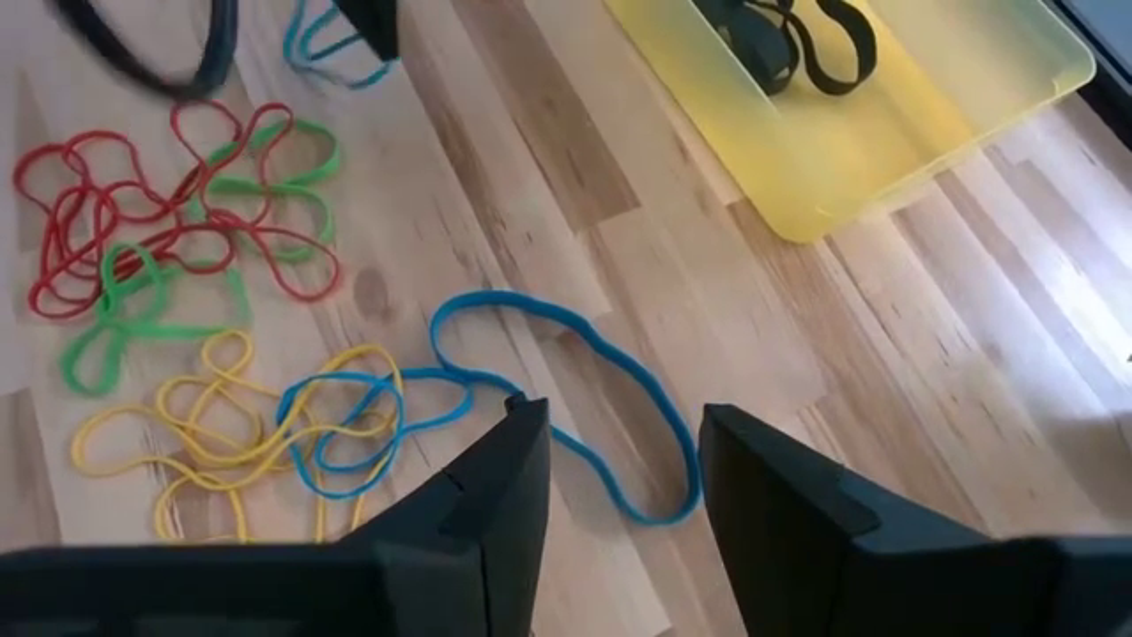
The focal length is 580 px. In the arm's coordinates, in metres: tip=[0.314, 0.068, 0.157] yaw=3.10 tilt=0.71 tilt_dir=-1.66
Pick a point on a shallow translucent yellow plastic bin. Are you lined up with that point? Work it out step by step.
Shallow translucent yellow plastic bin: pixel (980, 59)
Going straight down, the gripper lands at: (584, 487)
Gap right in the image ≈ 0.247 m
Gap up in the image ≈ 0.259 m
Image right, in the arm's axes = (cos(yaw), sin(yaw)) = (cos(3.10), sin(3.10)) = (-0.999, 0.042)
Image up, in the arm's axes = (-sin(yaw), cos(yaw)) = (-0.042, -0.999)
Move = gap right × image right + gap up × image up = 0.247 × (-0.999, 0.042) + 0.259 × (-0.042, -0.999) = (-0.258, -0.248) m
Target = tip + move = (0.314, 0.068) + (-0.258, -0.248) = (0.056, -0.180) m
Distance to move = √((-0.258)² + (-0.248)²) = 0.358 m
Lined up (within 0.02 m)? 0.358 ≥ 0.02, so no
